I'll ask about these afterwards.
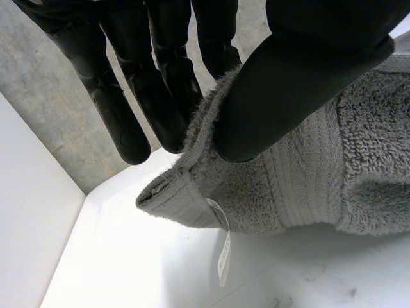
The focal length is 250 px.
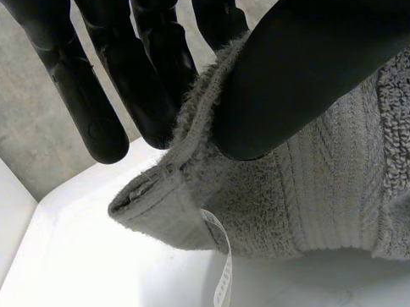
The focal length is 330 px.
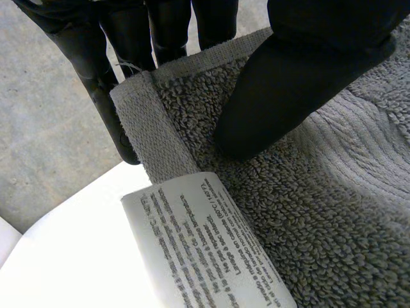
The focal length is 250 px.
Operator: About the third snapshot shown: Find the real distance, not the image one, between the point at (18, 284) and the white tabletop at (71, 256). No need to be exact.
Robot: Roughly 8 cm.
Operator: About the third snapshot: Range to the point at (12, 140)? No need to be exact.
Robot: Roughly 44 cm.
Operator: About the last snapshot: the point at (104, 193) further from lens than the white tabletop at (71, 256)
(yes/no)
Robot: Yes.
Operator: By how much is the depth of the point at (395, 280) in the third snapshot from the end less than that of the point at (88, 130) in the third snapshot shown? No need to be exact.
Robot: 32 cm.
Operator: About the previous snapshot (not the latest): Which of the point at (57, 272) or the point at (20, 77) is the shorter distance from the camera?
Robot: The point at (57, 272).
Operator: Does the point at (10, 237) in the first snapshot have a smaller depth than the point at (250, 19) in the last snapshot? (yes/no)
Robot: Yes.
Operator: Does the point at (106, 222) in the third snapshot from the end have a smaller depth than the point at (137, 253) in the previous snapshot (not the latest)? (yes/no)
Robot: No.
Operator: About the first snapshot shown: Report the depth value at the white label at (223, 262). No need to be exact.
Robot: Roughly 23 cm.
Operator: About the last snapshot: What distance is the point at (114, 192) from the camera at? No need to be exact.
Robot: Roughly 38 cm.
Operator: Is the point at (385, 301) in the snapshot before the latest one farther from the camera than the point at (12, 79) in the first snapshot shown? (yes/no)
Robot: No.
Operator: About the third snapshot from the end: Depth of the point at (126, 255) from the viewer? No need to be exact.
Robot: Roughly 32 cm.
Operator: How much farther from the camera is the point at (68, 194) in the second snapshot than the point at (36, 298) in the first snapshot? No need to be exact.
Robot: 26 cm.
